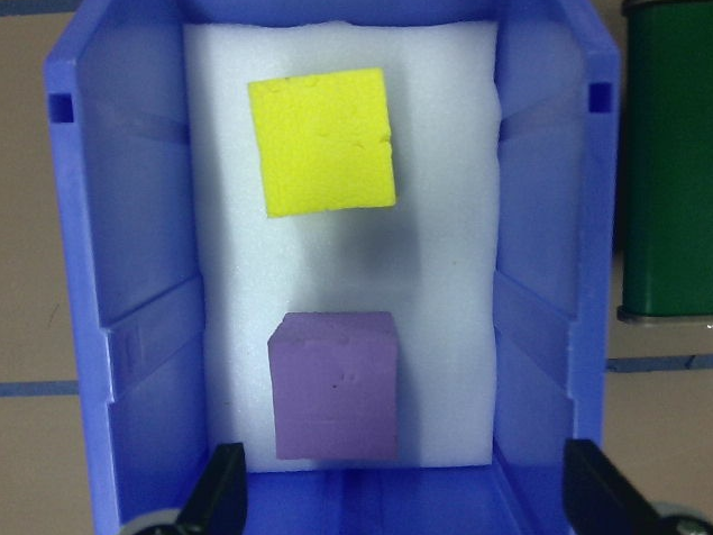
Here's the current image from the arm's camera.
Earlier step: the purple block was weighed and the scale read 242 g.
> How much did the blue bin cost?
Can't tell from the photo.
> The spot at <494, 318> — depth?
Around 28.8 cm.
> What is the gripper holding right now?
Nothing, it looks empty.
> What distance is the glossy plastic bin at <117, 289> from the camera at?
Roughly 20.0 cm.
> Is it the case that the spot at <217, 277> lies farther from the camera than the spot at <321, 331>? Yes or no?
yes
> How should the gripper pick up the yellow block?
Grip it gently on two opposite sides, since it looks like soft foam that could dent.
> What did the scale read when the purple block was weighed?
The scale read 242 g.
